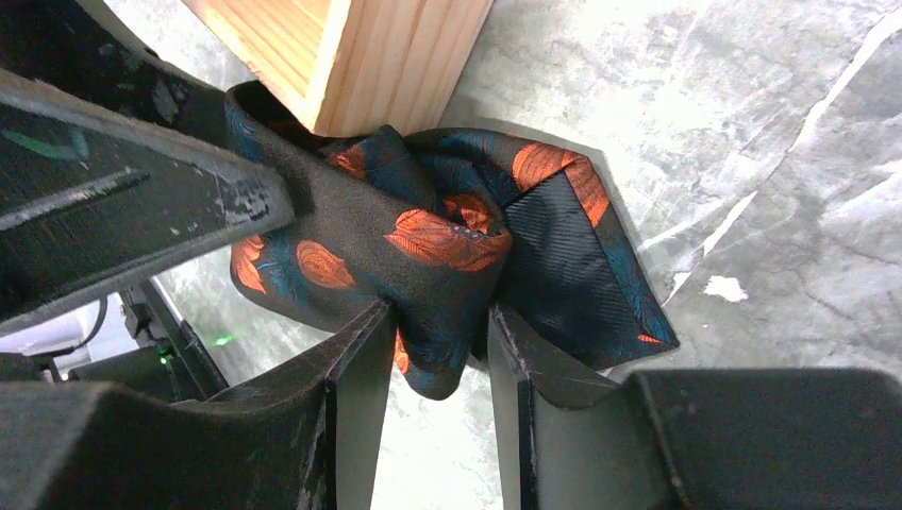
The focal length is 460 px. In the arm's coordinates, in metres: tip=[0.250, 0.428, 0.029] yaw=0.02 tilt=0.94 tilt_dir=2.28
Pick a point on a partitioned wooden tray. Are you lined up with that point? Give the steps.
Partitioned wooden tray: pixel (358, 61)
Where the gripper would land, going straight down: (441, 310)
Offset right in the picture ≈ -0.002 m
Offset up in the picture ≈ 0.072 m
Picture right, in the arm's axes = (cos(yaw), sin(yaw)) = (cos(0.02), sin(0.02)) = (1.000, 0.020)
Picture up, in the arm's axes = (-sin(yaw), cos(yaw)) = (-0.020, 1.000)
Move = offset right * picture right + offset up * picture up = -0.002 * (1.000, 0.020) + 0.072 * (-0.020, 1.000) = (-0.003, 0.072) m
Target = tip + move = (0.250, 0.428) + (-0.003, 0.072) = (0.247, 0.500) m
Length of the move = sqrt((-0.003)^2 + 0.072^2) = 0.072 m
Lined up (within 0.02 m)? 0.072 >= 0.02, so no
